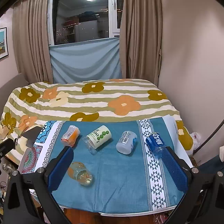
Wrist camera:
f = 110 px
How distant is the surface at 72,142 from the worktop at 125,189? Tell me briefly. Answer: approx 27.1 cm
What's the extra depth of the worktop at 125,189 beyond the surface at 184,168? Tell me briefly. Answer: 21.5 cm behind.
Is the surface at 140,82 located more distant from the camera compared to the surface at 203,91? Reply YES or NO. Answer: YES
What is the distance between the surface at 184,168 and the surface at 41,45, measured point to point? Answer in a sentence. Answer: My estimate is 176.6 cm.
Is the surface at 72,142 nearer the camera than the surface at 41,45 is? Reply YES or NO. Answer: YES
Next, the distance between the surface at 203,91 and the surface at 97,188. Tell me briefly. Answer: Straight line: 94.6 cm.
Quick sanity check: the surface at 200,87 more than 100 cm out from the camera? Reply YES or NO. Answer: NO
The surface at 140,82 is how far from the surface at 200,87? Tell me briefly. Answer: 79.1 cm
